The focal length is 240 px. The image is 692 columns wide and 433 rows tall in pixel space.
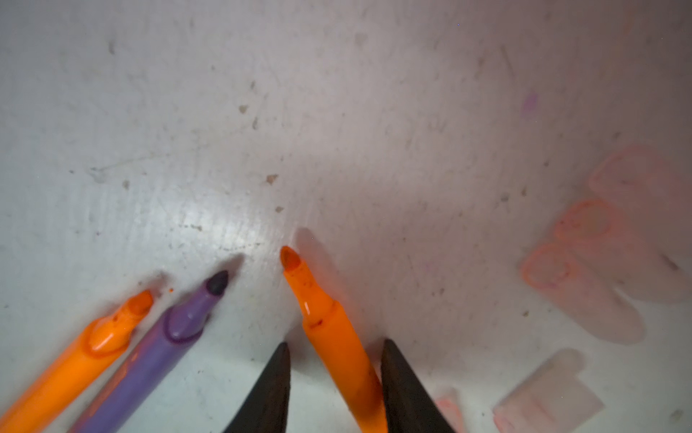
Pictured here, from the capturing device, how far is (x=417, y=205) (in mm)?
79

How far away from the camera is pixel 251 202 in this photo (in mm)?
79

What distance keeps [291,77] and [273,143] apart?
0.018 metres

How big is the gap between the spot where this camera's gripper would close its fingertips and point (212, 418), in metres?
0.063

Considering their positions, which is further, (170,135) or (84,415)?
(84,415)

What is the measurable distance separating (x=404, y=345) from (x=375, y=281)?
3.0cm

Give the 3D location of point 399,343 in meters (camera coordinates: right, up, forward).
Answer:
(0.027, -0.047, 0.095)

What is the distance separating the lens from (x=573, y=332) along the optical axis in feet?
0.305

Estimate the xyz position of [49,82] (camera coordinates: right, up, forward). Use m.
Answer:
(-0.080, 0.035, 0.068)

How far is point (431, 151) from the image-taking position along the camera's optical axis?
74 mm

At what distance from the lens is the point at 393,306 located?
9.0 centimetres

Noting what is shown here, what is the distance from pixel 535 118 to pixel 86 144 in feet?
0.440

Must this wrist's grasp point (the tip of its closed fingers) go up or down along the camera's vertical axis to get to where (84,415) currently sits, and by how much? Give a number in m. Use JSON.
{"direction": "down", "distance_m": 0.023}

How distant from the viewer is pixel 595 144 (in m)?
0.073

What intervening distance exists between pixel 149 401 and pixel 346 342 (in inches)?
3.67

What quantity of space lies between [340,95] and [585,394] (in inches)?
5.58

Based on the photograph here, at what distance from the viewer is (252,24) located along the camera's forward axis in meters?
0.065

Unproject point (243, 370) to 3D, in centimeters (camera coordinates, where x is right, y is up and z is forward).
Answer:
(-3.6, -5.9, 10.0)

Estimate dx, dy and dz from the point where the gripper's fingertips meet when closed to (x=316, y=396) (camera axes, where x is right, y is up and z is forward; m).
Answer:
(-0.005, -0.022, 0.009)

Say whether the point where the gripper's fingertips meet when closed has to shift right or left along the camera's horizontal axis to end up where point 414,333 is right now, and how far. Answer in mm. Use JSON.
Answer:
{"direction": "right", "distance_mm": 33}

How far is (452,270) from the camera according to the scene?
0.086 metres

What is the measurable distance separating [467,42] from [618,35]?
0.040 meters

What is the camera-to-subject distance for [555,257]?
83 millimetres

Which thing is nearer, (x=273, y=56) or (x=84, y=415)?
(x=273, y=56)

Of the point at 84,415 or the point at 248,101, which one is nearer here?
the point at 248,101
